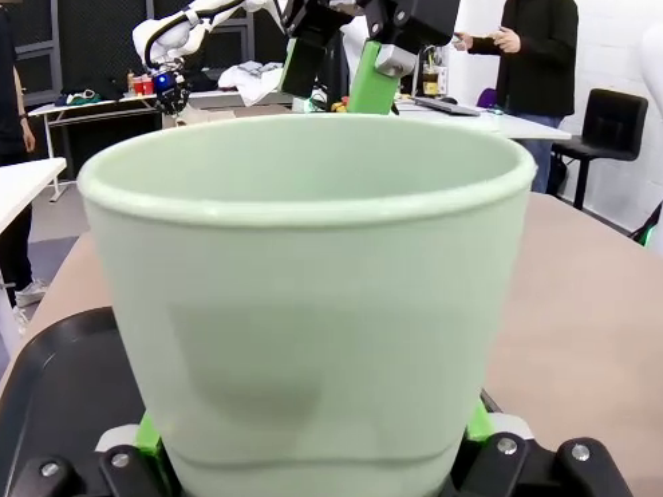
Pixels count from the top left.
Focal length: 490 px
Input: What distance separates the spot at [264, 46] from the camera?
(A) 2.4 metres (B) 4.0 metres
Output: (B) 4.0 metres
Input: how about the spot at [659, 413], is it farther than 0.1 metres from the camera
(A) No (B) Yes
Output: (B) Yes
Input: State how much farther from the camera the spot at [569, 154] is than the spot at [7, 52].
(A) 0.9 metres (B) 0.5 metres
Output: (A) 0.9 metres
